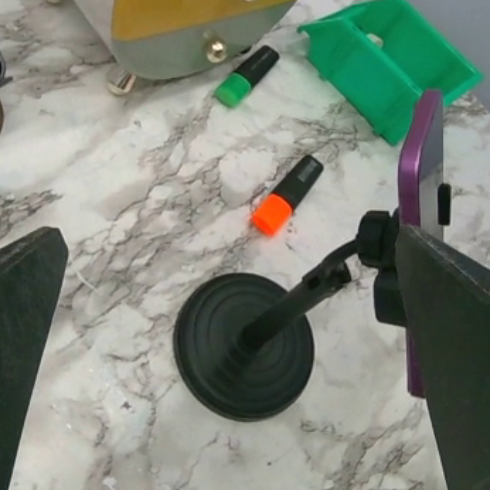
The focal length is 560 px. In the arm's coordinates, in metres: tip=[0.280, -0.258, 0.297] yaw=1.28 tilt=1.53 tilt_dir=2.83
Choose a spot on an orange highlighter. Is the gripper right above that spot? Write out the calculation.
Orange highlighter: at (289, 191)
Spot straight below the gripper: (85, 445)
Error right in the picture ≈ 0.143 m
Error up in the picture ≈ 0.220 m
Picture right, in the arm's axes = (cos(yaw), sin(yaw)) = (cos(1.28), sin(1.28)) = (0.287, 0.958)
Picture up, in the arm's axes = (-sin(yaw), cos(yaw)) = (-0.958, 0.287)
Move = error right × picture right + error up × picture up = 0.143 × (0.287, 0.958) + 0.220 × (-0.958, 0.287) = (-0.170, 0.200) m
Goal = tip + move = (0.280, -0.258) + (-0.170, 0.200) = (0.110, -0.058) m
Distance to move = √((-0.170)² + 0.200²) = 0.262 m
Lined up (within 0.02 m)? 0.262 ≥ 0.02, so no
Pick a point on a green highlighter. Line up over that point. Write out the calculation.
Green highlighter: at (248, 74)
Spot straight below the gripper: (85, 445)
Error right in the picture ≈ 0.100 m
Error up in the picture ≈ 0.354 m
Picture right, in the arm's axes = (cos(yaw), sin(yaw)) = (cos(1.28), sin(1.28)) = (0.287, 0.958)
Picture up, in the arm's axes = (-sin(yaw), cos(yaw)) = (-0.958, 0.287)
Move = error right × picture right + error up × picture up = 0.100 × (0.287, 0.958) + 0.354 × (-0.958, 0.287) = (-0.310, 0.197) m
Goal = tip + move = (0.280, -0.258) + (-0.310, 0.197) = (-0.030, -0.061) m
Distance to move = √((-0.310)² + 0.197²) = 0.367 m
Lined up before moving (within 0.02 m)? 0.367 ≥ 0.02, so no
